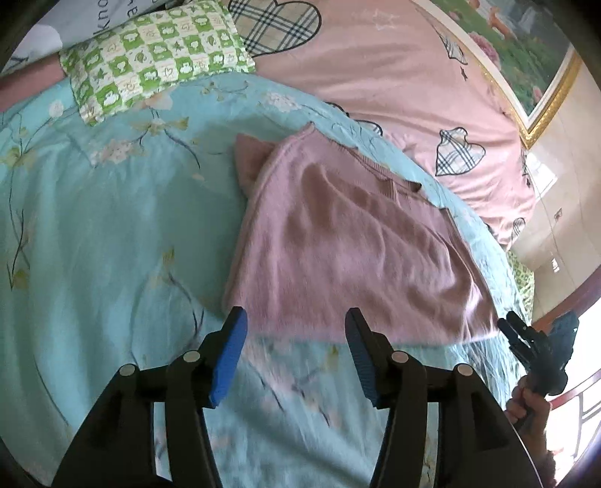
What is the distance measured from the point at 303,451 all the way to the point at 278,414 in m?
0.035

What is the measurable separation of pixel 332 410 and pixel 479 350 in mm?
318

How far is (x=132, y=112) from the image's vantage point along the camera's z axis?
220 millimetres

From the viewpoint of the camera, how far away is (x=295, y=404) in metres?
0.134

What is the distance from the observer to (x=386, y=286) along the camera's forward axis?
0.219m

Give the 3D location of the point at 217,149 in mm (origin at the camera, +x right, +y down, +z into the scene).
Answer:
(-94, -125, 249)

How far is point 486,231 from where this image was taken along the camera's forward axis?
61.7 centimetres

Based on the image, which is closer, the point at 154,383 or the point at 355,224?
the point at 154,383

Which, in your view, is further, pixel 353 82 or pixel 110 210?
pixel 353 82

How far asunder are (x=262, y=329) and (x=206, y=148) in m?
0.215

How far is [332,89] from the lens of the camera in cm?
41.7

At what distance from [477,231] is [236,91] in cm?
73.1

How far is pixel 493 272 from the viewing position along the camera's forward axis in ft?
1.589

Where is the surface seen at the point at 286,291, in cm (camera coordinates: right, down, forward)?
(-0.7, 2.9, 17.1)

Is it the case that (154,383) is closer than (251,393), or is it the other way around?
(154,383)

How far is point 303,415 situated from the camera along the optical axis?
13.2 centimetres

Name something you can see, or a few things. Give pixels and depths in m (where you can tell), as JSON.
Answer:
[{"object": "folded pink knitted garment", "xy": [338, 240], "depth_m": 0.217}, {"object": "light-blue floral quilt", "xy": [94, 225]}]

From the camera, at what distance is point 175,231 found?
6.61 inches
